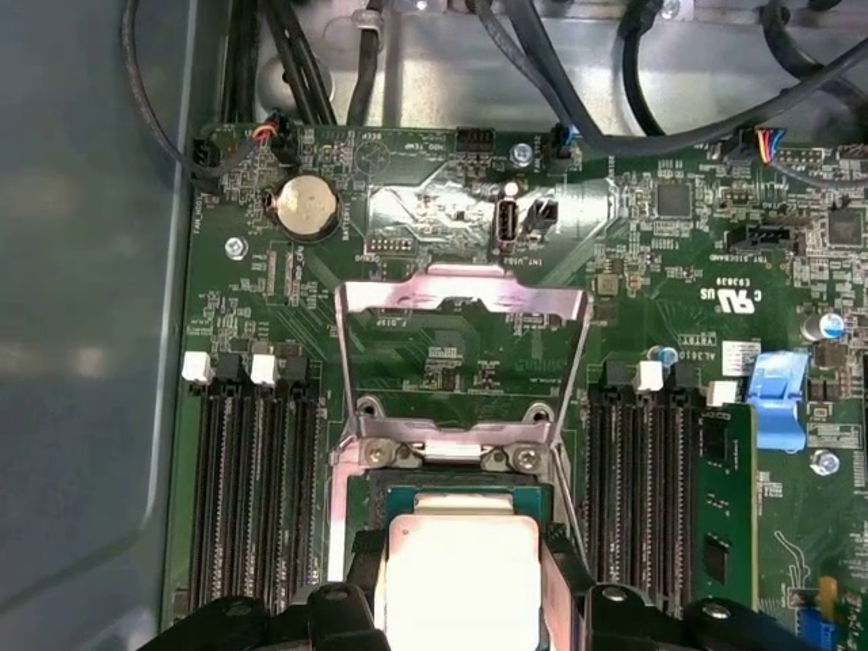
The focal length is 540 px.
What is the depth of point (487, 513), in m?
0.15
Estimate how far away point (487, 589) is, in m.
0.15
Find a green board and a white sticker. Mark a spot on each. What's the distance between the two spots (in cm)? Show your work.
Green board: at (638, 238), depth ~ 17.9 cm
White sticker: at (739, 353), depth ~ 17.6 cm
Offset across the image ~ 5.0 cm
Depth offset = 17.9 - 17.6 = 0.3 cm
Distance = sqrt(offset across the image**2 + depth offset**2) = sqrt(5.0**2 + 0.3**2) = 5.0 cm
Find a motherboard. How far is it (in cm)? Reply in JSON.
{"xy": [722, 267], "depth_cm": 17.8}
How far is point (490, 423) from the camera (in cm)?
17.1
